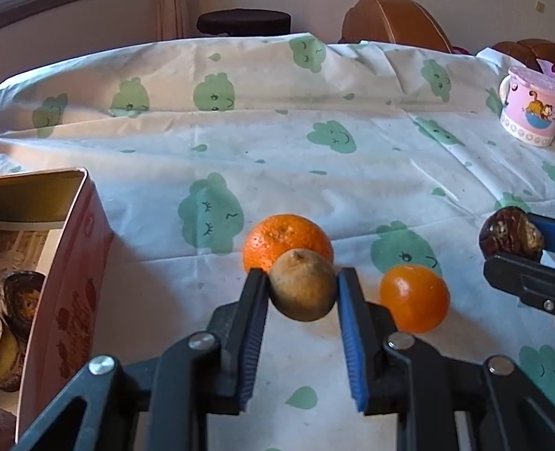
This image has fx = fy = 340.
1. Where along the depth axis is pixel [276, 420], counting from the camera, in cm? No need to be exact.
13 cm
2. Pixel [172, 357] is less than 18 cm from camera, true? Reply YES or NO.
YES
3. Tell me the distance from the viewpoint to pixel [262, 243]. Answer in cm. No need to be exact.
16 cm
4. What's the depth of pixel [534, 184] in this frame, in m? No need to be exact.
0.26 m
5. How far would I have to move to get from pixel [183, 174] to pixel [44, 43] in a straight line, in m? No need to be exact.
1.37 m
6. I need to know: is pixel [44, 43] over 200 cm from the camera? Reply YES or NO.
NO
